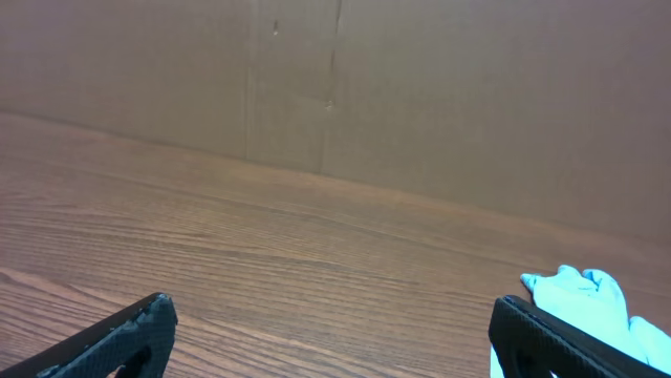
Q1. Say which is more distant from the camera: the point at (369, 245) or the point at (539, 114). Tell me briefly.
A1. I'd go with the point at (539, 114).

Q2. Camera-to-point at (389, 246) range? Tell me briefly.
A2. 0.459 metres.

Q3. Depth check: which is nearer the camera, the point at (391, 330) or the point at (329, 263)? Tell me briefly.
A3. The point at (391, 330) is closer.

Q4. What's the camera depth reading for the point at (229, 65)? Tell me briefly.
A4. 0.591 metres.

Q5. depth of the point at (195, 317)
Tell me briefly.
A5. 0.311 metres, roughly.

